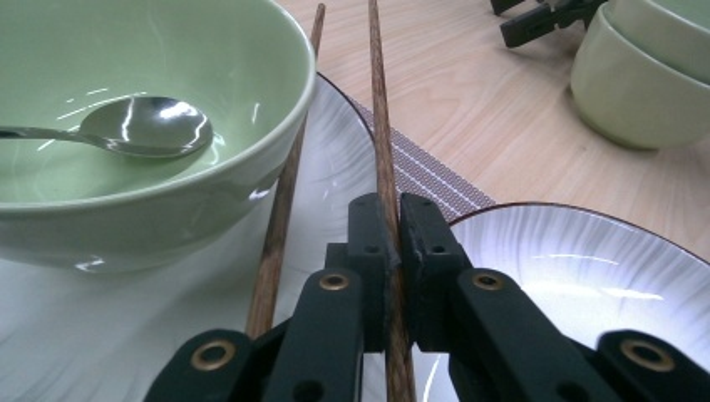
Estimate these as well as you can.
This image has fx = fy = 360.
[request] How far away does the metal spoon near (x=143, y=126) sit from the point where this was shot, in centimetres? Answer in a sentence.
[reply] In this image, the depth of the metal spoon near (x=143, y=126) is roughly 14.6 centimetres.
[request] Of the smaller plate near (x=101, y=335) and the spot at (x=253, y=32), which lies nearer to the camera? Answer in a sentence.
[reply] Between the smaller plate near (x=101, y=335) and the spot at (x=253, y=32), the one that comes first in depth is the smaller plate near (x=101, y=335).
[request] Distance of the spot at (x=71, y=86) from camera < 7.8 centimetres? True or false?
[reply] false
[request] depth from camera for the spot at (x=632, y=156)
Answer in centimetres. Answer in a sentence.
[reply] Looking through the camera, the spot at (x=632, y=156) is about 26.1 centimetres away.
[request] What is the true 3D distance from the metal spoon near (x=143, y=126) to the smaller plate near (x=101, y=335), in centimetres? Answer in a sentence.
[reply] The distance separating the metal spoon near (x=143, y=126) and the smaller plate near (x=101, y=335) is roughly 8.0 centimetres.
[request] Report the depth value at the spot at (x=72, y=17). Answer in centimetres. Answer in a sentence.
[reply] The spot at (x=72, y=17) sits 13.2 centimetres from the camera.
